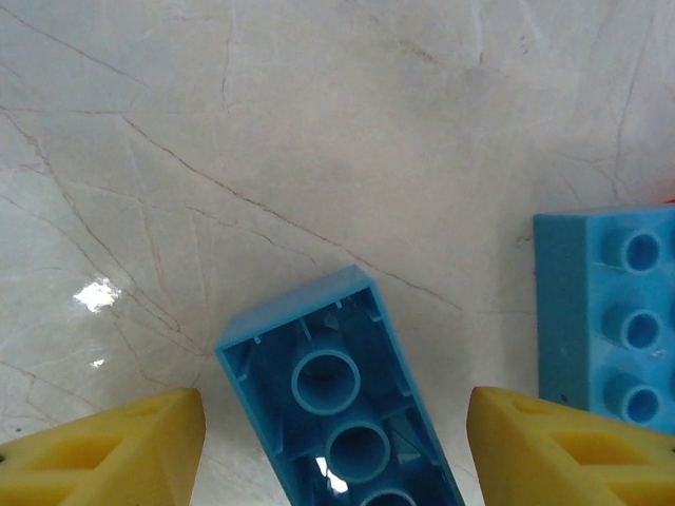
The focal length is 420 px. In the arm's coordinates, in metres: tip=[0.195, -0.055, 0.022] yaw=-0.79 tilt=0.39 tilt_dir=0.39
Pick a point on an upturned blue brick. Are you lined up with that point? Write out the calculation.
Upturned blue brick: pixel (348, 443)
Where the gripper would land: (335, 410)
Gap right in the picture ~ 0.001 m
Gap up in the picture ~ -0.004 m
Picture right, in the arm's axes = (cos(yaw), sin(yaw)) = (cos(-0.79), sin(-0.79)) = (0.704, -0.710)
Picture up, in the arm's axes = (-sin(yaw), cos(yaw)) = (0.710, 0.704)
Move = gap right * picture right + gap up * picture up = 0.001 * (0.704, -0.710) + (-0.004) * (0.710, 0.704) = (-0.002, -0.004) m
Target = tip + move = (0.195, -0.055) + (-0.002, -0.004) = (0.193, -0.059) m
Distance to move = sqrt((-0.002)**2 + (-0.004)**2) = 0.004 m
Lined up (within 0.02 m)? 0.004 < 0.02, so yes
